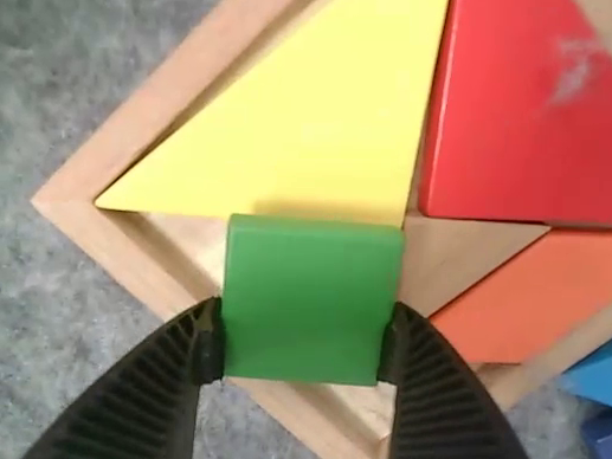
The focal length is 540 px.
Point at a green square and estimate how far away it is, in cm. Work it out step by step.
Location: (309, 284)
Opposite edges: (224, 294), (392, 307)
Span in the image = √((392 − 224)² + (307 − 294)²) = 169 px
True span ≈ 3.5 cm
Distance = focal length × true span ÷ span in the image = 540 × 3.5 ÷ 169 = 11.2 cm
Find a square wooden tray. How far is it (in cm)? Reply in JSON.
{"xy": [165, 258], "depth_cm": 12.7}
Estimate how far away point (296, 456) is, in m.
0.153
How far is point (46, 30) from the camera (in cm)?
11.5
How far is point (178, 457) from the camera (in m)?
0.087
